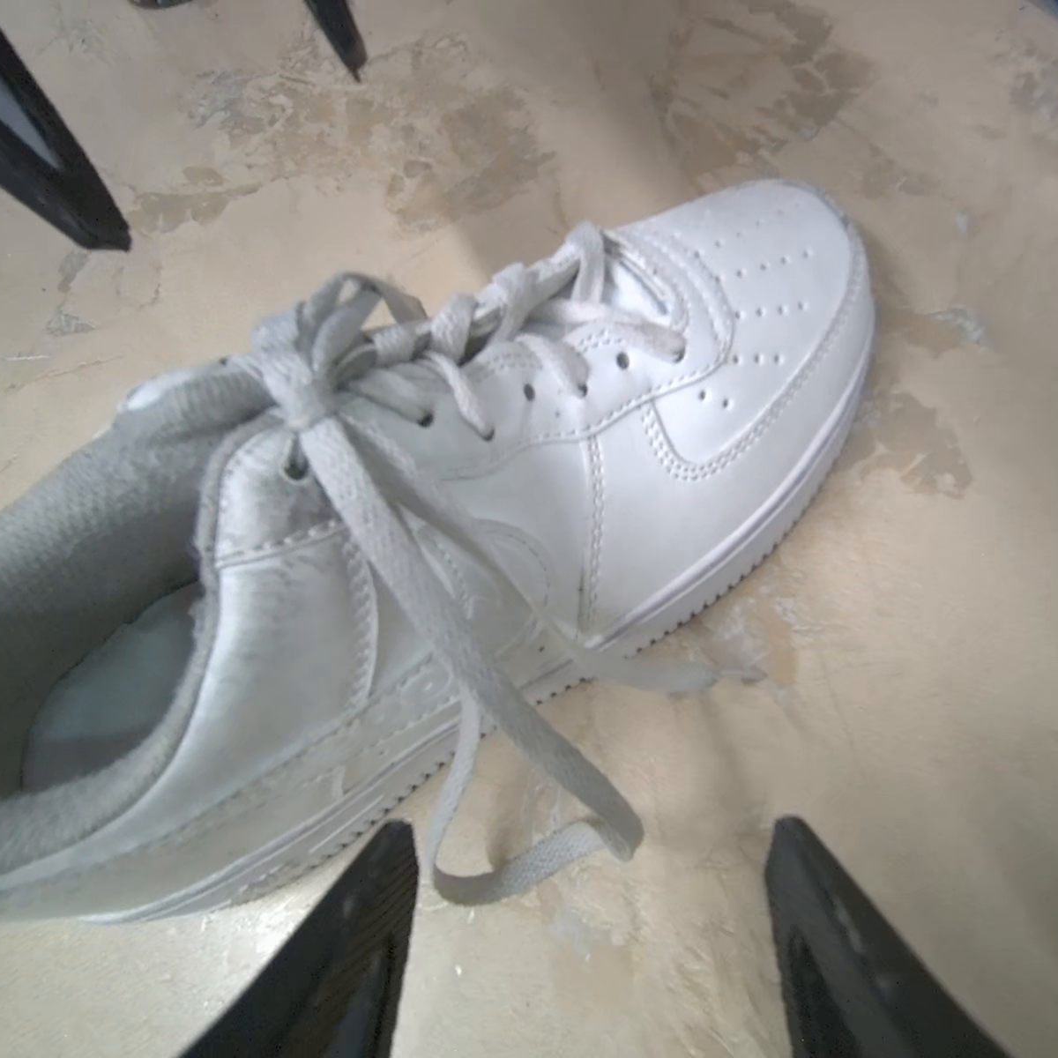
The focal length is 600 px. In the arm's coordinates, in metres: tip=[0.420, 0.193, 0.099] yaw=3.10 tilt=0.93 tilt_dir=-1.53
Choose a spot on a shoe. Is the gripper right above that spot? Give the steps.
Shoe: at (361, 534)
Going straight down, the gripper lands at: (612, 849)
Gap right in the picture ≈ -0.038 m
Gap up in the picture ≈ 0.048 m
Picture right, in the arm's axes = (cos(yaw), sin(yaw)) = (cos(3.10), sin(3.10)) = (-0.999, 0.042)
Picture up, in the arm's axes = (-sin(yaw), cos(yaw)) = (-0.042, -0.999)
Move = gap right × picture right + gap up × picture up = -0.038 × (-0.999, 0.042) + 0.048 × (-0.042, -0.999) = (0.036, -0.050) m
Target = tip + move = (0.420, 0.193) + (0.036, -0.050) = (0.456, 0.143) m
Length of the move = √(0.036² + (-0.050)²) = 0.062 m
Lined up (within 0.02 m)? 0.062 ≥ 0.02, so no
